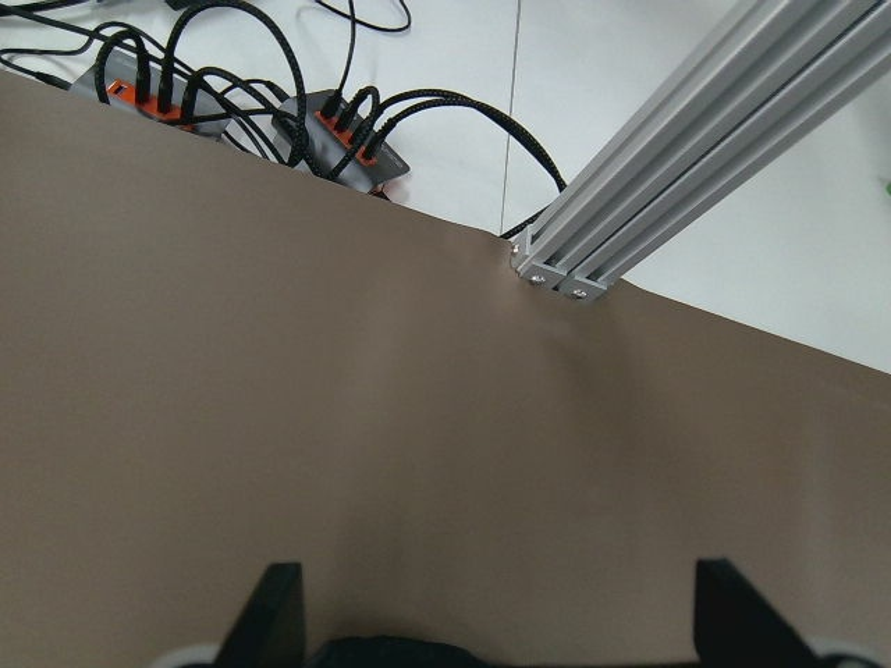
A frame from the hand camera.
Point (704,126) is 6.4 inches above the work surface.
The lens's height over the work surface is 13.1 inches.
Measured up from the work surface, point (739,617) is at 8.9 inches.
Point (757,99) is 7.4 inches above the work surface.
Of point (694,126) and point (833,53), point (694,126) is lower.
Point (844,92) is 8.3 inches above the work surface.
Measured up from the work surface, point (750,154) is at 6.3 inches.
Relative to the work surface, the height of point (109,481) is 0.0 inches.
